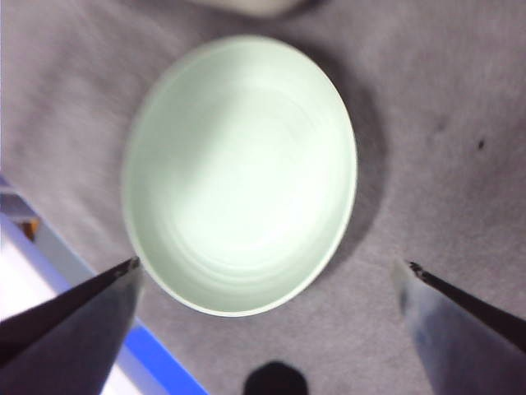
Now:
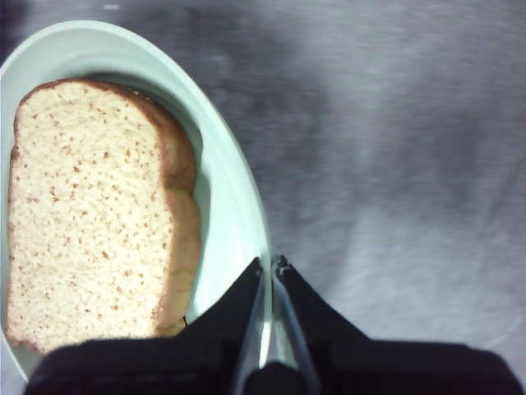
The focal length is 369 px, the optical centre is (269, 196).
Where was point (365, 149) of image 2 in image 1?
out of view
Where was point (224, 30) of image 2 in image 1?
out of view
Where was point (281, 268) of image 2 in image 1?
on the gripper
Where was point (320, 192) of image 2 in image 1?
out of view
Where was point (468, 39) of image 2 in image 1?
out of view
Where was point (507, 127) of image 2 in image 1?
out of view
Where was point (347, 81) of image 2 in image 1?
out of view
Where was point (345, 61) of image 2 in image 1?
out of view
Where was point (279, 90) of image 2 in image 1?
out of view
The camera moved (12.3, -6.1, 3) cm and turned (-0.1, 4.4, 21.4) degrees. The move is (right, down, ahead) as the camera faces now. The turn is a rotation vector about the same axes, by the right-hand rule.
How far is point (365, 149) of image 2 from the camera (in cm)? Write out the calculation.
In image 1: out of view, so can't triangulate
Depth by eye ≈ 15.4 cm
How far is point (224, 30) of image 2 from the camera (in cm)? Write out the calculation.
In image 1: out of view, so can't triangulate
Depth by eye ≈ 17.4 cm
